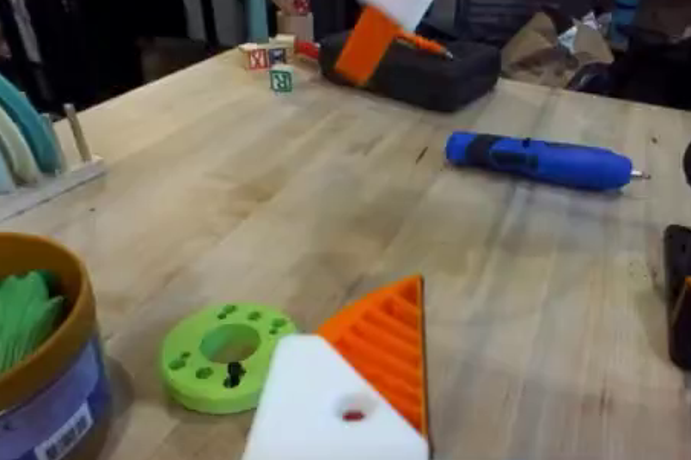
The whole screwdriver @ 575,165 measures 4 centimetres across.
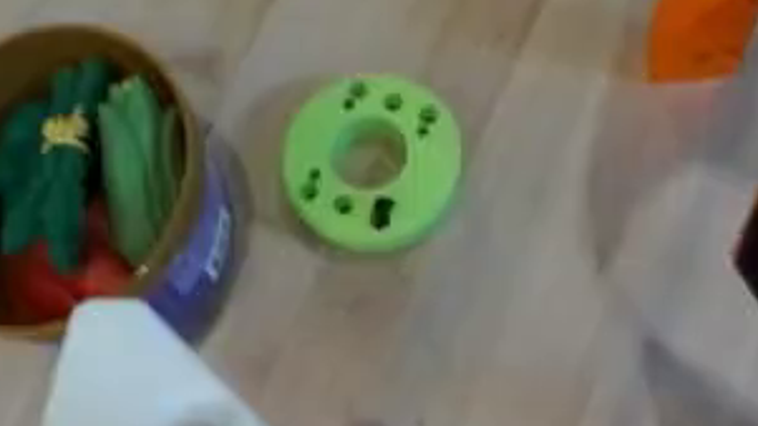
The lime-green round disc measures 9 centimetres across.
